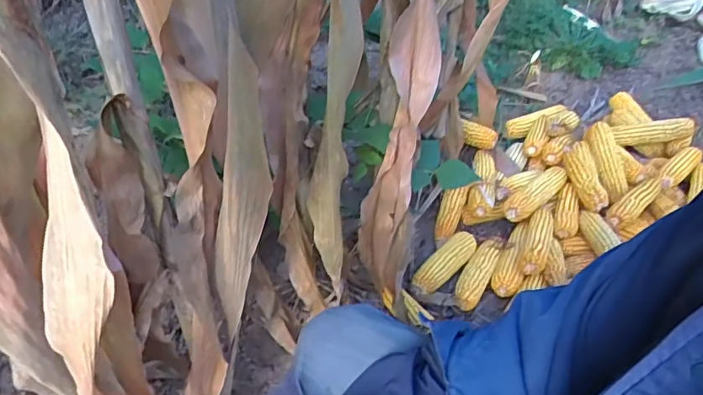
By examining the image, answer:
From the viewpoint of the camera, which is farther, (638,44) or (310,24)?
(638,44)

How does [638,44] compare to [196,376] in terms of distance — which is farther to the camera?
[638,44]

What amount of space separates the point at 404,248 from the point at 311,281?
19.1 cm

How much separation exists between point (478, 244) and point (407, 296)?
0.240 m

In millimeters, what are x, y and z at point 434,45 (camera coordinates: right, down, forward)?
(132, -242, 858)

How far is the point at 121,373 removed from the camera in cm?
64.8

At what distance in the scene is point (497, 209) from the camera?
4.137 ft

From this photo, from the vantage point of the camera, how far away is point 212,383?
77.6 cm

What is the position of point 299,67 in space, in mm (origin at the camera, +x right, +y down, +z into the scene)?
(-67, -167, 695)

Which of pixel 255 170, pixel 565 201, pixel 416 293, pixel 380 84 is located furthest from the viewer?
pixel 565 201

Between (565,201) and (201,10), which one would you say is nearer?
(201,10)

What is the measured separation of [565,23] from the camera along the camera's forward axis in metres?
1.957

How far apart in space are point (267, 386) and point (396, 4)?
690 mm

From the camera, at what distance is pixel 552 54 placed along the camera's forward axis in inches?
73.21

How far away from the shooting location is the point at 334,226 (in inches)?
32.57

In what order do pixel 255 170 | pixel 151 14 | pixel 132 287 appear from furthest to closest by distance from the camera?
pixel 132 287 → pixel 255 170 → pixel 151 14

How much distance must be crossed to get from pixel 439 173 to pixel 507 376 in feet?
2.156

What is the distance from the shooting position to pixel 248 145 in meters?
0.553

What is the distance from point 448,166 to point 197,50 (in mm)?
609

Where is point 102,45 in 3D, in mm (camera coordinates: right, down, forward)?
(-216, -132, 467)

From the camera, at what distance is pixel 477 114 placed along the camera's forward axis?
4.692ft

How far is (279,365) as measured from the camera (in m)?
1.019

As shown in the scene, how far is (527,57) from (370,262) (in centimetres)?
108.0
